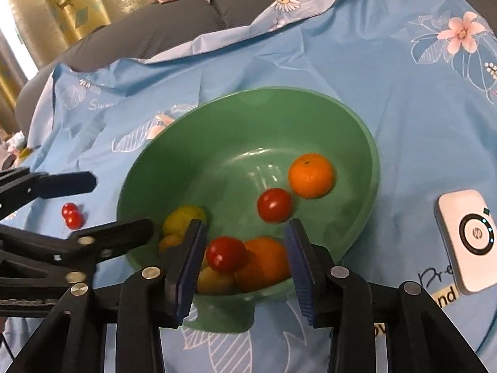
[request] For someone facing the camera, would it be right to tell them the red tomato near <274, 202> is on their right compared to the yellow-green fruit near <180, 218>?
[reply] No.
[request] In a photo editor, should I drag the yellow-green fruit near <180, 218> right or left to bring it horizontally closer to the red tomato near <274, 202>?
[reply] Right.
